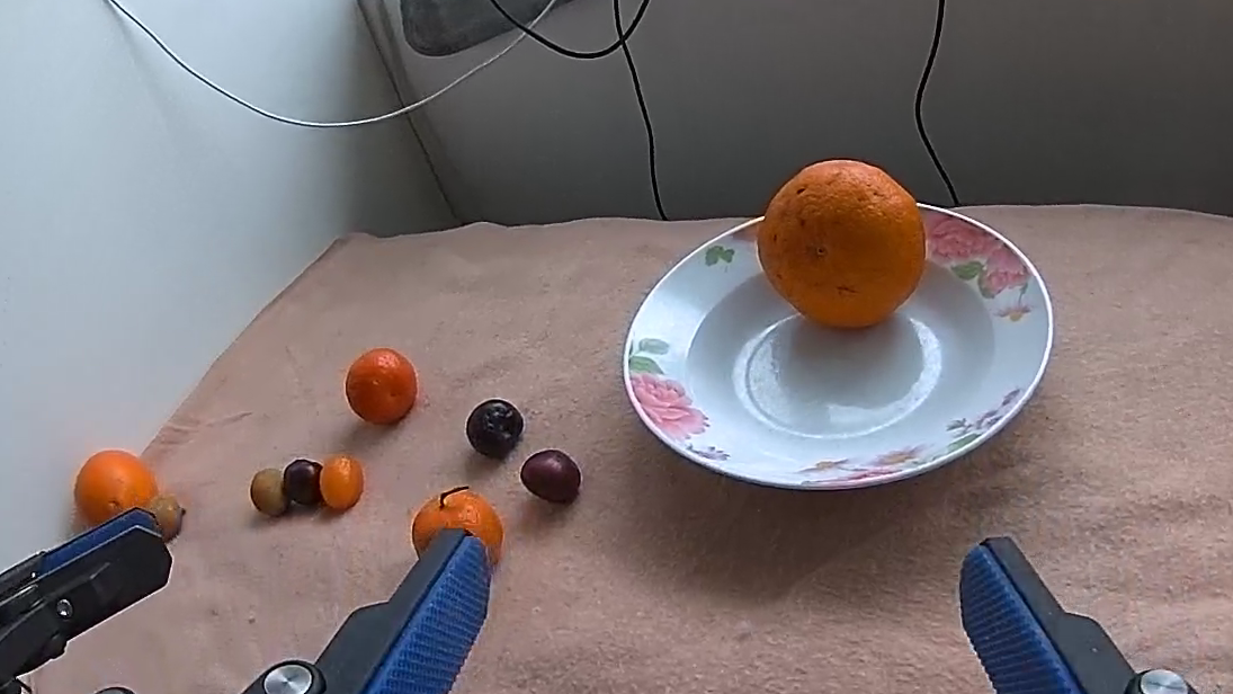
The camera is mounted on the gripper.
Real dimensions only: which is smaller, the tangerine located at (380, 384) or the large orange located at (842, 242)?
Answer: The tangerine.
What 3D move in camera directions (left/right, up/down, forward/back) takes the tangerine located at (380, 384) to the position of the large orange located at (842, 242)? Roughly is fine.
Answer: Right by 0.23 m, up by 0.06 m and back by 0.06 m.
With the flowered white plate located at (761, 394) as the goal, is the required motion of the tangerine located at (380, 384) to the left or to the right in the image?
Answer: Right.
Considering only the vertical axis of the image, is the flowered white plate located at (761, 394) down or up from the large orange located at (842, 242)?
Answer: Down.
